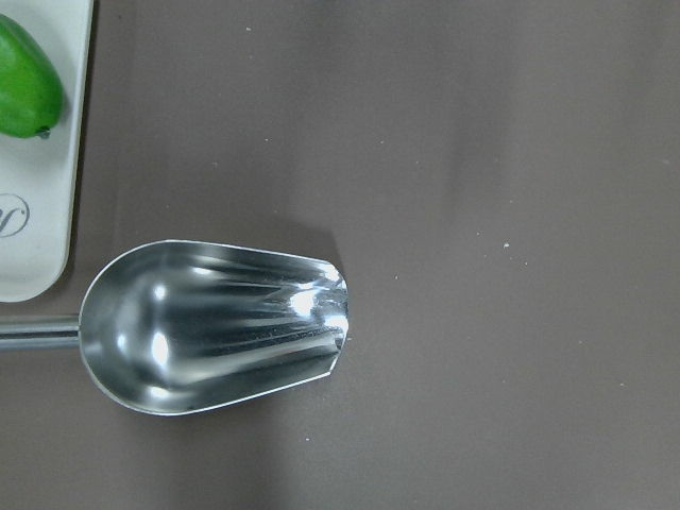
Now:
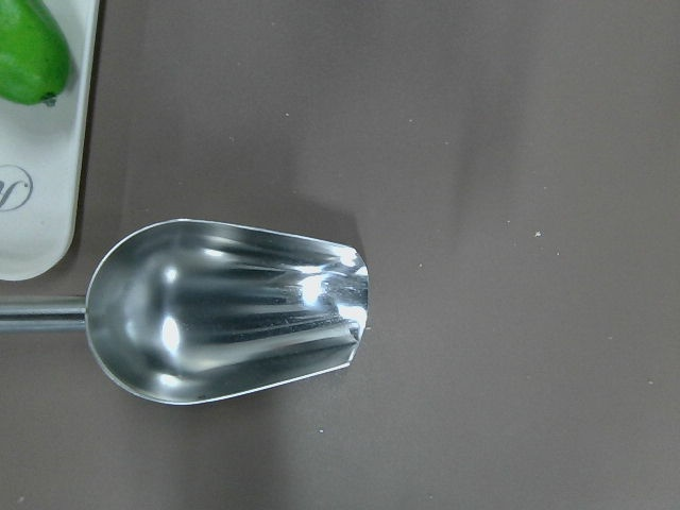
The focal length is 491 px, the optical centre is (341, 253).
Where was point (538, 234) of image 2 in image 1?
[506, 245]
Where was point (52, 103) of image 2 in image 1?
[46, 136]
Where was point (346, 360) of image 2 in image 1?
[328, 370]
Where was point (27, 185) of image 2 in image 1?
[24, 212]
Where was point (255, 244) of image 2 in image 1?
[238, 262]
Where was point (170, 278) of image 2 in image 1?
[159, 296]
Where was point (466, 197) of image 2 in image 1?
[437, 212]
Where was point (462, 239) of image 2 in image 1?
[435, 252]
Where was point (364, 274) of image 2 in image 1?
[344, 287]
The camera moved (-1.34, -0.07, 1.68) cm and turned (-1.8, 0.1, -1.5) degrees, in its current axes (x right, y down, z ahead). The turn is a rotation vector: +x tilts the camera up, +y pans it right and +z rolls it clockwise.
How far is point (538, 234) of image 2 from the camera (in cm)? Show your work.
In image 1: (506, 245)
Lens distortion: small
Corrected for the turn = (506, 245) rotated by (1.8, -0.1, 1.5) degrees = (506, 234)
Parallax in x = 506 − 538 = -32 px
Pixels from centre = 506 − 341 = 165 px
Depth = (focal length × move right − pixels from centre × move ahead) ÷ parallax = (491 × (-1.34) − 165 × 1.68) ÷ (-32) = (-657.94 − 277.2) ÷ (-32) = -935.14 ÷ (-32) = 29.2 cm
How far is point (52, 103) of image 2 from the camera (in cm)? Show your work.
In image 1: (46, 136)
Lens distortion: small
Corrected for the turn = (46, 136) rotated by (1.8, -0.1, 1.5) degrees = (46, 112)
Parallax in y = 112 − 103 = 9 px, too small to triangulate
Depth ≈ 25.3 cm
